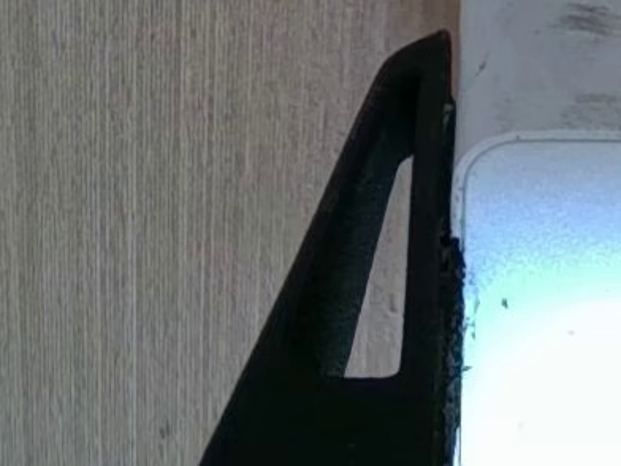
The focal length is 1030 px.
what is distance of point [257, 0] to the camera
[millimetres] Roughly is fine. Answer in JSON. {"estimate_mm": 163}
So how far away from us is point [95, 330] in this picture? [millimetres] Roughly is fine. Answer in JSON. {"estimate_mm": 185}
Does point [111, 165] fall at a range of less than 100mm from the camera? Answer in JSON. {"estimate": false}
How far off is point [498, 24] from whoever took this picture? [millimetres] Roughly is fine. Answer in JSON. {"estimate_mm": 108}
Depth estimate for point [259, 401], please. [millimetres] Roughly is fine. Answer in JSON. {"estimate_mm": 82}
